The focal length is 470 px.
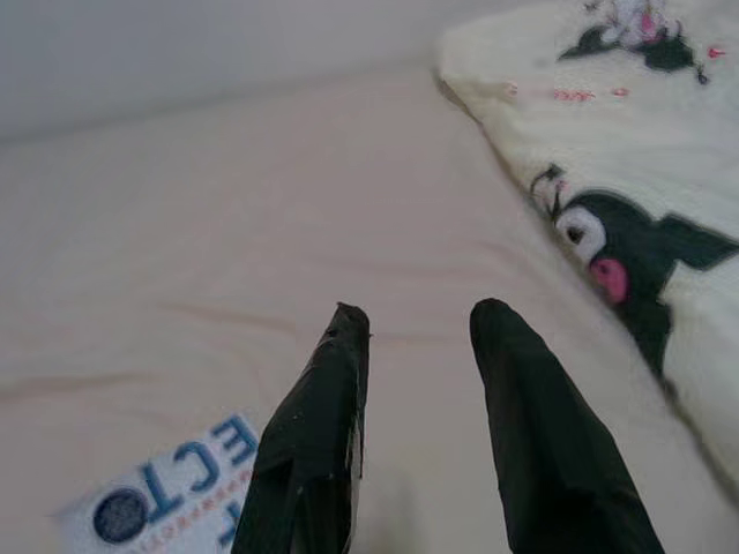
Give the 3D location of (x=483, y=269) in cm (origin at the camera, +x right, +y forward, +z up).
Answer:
(11.2, 48.7, 1.0)

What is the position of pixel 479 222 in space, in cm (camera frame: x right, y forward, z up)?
(11.9, 53.3, 6.5)

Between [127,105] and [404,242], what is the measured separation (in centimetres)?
63.5

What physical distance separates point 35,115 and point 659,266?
0.99 m

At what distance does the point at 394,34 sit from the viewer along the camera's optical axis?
840 millimetres

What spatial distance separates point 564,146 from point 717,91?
0.21m

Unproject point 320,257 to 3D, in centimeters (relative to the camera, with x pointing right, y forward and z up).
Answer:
(-6.1, 53.6, 2.4)

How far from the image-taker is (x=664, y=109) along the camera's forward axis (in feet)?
1.78

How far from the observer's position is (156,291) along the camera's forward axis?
532 mm

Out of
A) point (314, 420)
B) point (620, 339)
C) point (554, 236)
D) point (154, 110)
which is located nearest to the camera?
point (314, 420)

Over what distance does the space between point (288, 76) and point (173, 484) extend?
0.72 m

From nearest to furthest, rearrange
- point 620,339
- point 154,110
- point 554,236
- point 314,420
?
point 314,420 < point 620,339 < point 554,236 < point 154,110

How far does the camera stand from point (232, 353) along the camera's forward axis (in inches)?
18.21

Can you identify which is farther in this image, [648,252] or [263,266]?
[263,266]

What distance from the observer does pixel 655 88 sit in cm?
57.0

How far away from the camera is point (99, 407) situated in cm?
43.9

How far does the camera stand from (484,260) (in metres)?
0.49

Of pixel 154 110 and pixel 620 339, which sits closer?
pixel 620 339

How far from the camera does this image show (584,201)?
1.511 ft

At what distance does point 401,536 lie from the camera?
33.8 centimetres

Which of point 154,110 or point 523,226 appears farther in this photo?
point 154,110

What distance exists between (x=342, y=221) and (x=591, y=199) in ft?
0.91

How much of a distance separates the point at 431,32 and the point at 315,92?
239 millimetres
